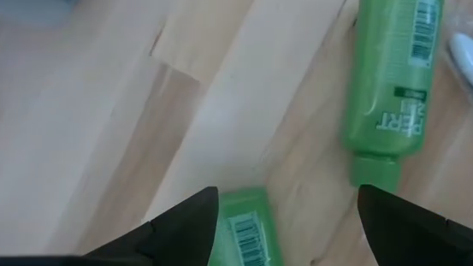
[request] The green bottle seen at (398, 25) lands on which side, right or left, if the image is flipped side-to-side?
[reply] left
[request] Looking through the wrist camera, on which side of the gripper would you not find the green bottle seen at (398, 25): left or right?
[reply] left
